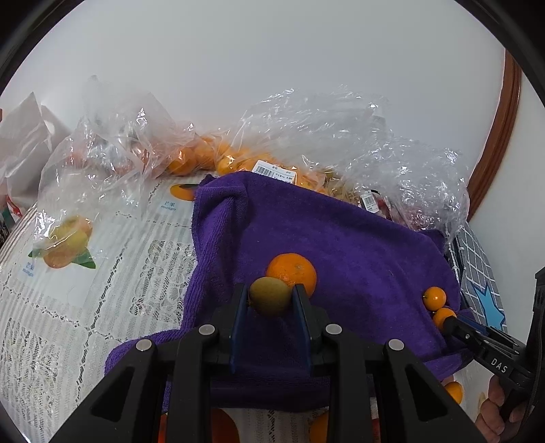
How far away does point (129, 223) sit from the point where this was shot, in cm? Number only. 17.1
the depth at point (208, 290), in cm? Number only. 11.9
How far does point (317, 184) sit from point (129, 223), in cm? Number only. 24.0
